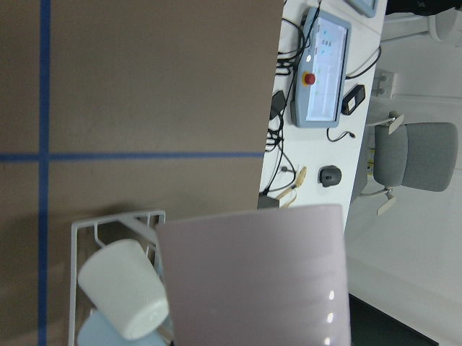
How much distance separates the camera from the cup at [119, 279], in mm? Roughly 340 mm.
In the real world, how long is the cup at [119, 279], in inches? Looks like 4 in.
